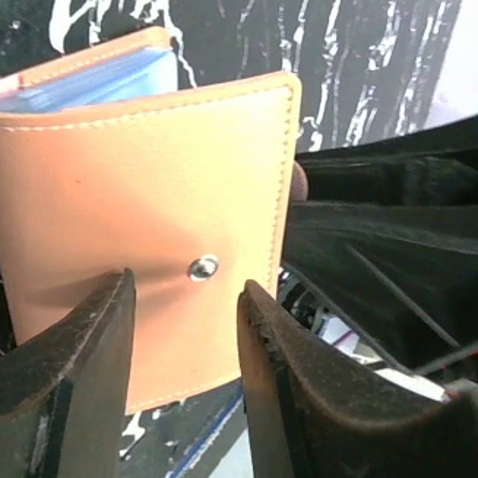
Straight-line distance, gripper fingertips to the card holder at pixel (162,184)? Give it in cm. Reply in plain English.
From the end effector fingertips to the card holder at pixel (162,184) it is 3.0 centimeters.
